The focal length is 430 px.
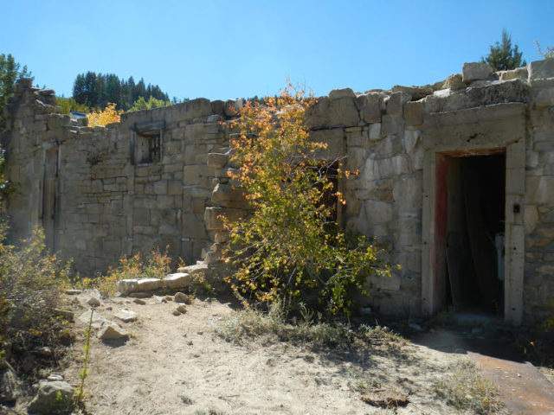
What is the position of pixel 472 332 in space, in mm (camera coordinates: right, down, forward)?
(2012, 1289, 4410)

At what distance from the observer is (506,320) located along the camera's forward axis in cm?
432

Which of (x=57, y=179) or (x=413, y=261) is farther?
(x=57, y=179)

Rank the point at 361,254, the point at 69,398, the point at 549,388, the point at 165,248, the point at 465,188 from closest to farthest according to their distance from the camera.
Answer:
the point at 69,398 → the point at 549,388 → the point at 361,254 → the point at 465,188 → the point at 165,248

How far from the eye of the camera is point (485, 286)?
5.50 meters

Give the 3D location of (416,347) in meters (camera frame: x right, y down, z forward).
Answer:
(1.35, 1.35, 4.13)

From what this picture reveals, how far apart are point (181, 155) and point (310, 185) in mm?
3216

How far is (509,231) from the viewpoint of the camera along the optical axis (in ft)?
14.1

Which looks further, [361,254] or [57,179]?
[57,179]

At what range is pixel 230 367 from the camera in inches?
138

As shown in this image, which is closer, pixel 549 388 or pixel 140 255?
pixel 549 388

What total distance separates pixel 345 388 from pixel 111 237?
6304 mm

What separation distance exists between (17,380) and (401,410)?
2.55m

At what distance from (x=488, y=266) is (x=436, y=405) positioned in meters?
3.25

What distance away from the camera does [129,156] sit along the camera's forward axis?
26.0 feet

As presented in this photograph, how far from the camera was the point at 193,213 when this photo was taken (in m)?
6.94

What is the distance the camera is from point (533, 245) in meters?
4.21

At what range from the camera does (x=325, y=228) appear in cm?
557

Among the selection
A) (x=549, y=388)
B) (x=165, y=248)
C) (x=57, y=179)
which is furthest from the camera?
(x=57, y=179)

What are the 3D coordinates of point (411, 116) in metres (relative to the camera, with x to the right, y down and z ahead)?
(1.53, -1.04, 4.88)

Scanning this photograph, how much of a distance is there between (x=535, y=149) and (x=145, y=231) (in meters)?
6.06

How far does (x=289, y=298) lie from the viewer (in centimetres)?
475

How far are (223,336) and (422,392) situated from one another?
6.13 feet
